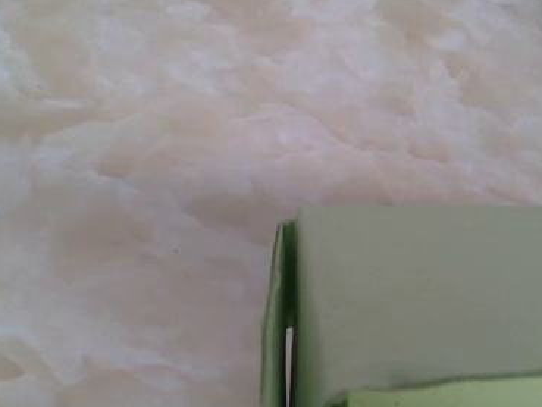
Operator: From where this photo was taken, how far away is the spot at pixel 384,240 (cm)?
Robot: 6.9 centimetres.
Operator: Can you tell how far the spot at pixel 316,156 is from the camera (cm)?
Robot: The camera is 23.9 centimetres from the spot at pixel 316,156.
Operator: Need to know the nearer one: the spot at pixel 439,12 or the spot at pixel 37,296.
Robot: It looks like the spot at pixel 37,296 is nearer.
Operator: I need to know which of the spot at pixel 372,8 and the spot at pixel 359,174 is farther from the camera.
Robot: It would be the spot at pixel 372,8.
